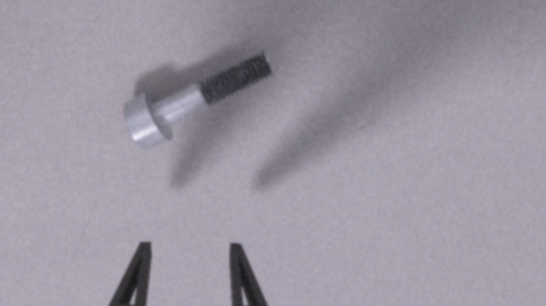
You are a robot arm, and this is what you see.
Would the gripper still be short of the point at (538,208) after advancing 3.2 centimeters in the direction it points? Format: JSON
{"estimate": false}

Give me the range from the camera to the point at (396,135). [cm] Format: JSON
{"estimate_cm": 16.2}

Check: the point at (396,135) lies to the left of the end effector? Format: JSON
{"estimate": false}

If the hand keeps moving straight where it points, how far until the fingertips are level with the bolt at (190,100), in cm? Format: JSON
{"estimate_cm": 0.8}

